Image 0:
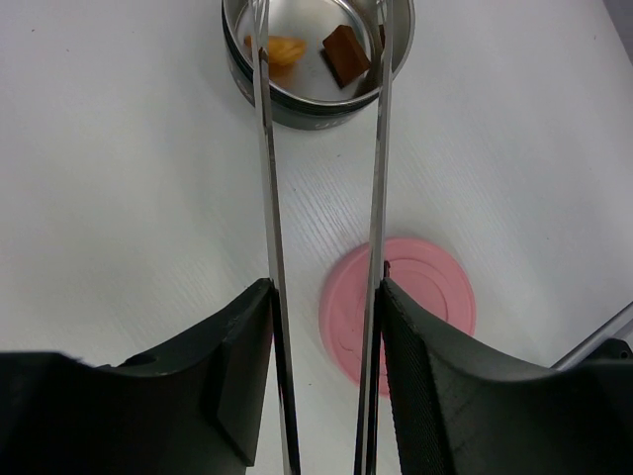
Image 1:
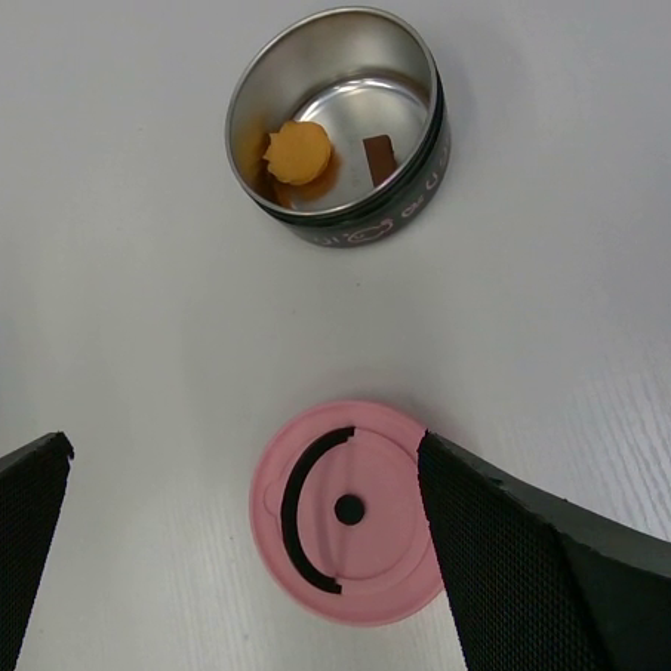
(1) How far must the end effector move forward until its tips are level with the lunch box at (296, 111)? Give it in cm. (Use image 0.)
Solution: approx. 13.2 centimetres
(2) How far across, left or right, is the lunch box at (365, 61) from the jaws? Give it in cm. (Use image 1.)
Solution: right 7.1 centimetres
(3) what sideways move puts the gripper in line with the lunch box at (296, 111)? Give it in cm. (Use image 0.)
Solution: left 1.8 centimetres
